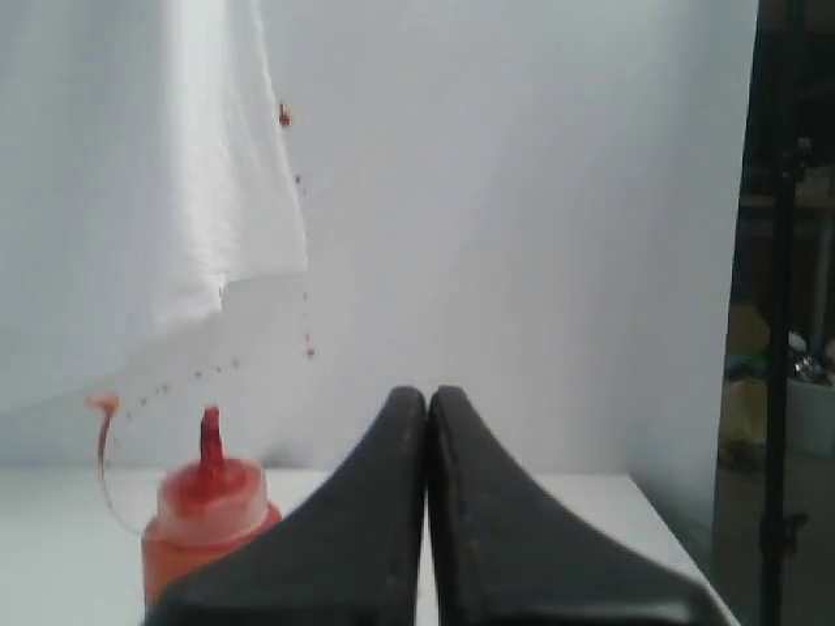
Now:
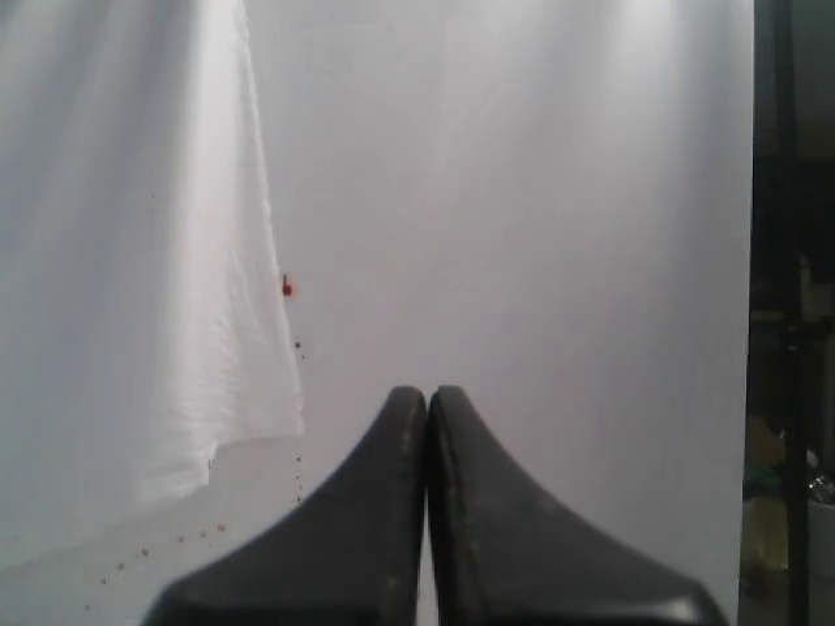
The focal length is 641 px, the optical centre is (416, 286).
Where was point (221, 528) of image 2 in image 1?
[235, 363]
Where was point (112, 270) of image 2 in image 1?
[107, 98]
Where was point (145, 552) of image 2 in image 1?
[164, 387]
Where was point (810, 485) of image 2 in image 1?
[797, 367]
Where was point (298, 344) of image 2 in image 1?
[298, 179]
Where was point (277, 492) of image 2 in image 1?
[285, 326]
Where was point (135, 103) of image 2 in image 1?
out of view
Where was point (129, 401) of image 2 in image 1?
[135, 229]
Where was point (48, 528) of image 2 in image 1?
[66, 361]
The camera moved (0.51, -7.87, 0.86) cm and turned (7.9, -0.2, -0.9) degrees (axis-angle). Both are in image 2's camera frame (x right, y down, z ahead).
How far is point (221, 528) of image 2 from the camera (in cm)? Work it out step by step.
Match in image 1: (235, 363)
Lens distortion: small
With the camera's turn undone = (235, 363) rotated by (-7.9, 0.2, 0.9) degrees = (231, 452)
Disparity in y = 452 − 528 = -76 px
Pixels from centre = 452 − 286 = 166 px
Depth = (focal length × move down − pixels from centre × move ahead) ÷ disparity = (641 × (-7.87) − 166 × 0.86) ÷ (-76) = (-5044.67 − 142.76) ÷ (-76) = -5187.43 ÷ (-76) = 68.3 cm
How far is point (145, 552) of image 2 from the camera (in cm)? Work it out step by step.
Match in image 1: (164, 387)
Lens distortion: small
With the camera's turn undone = (164, 387) rotated by (-7.9, 0.2, 0.9) degrees = (156, 476)
Disparity in y = 476 − 552 = -76 px
Pixels from centre = 476 − 286 = 190 px
Depth = (focal length × move down − pixels from centre × move ahead) ÷ disparity = (641 × (-7.87) − 190 × 0.86) ÷ (-76) = (-5044.67 − 163.4) ÷ (-76) = -5208.07 ÷ (-76) = 68.5 cm
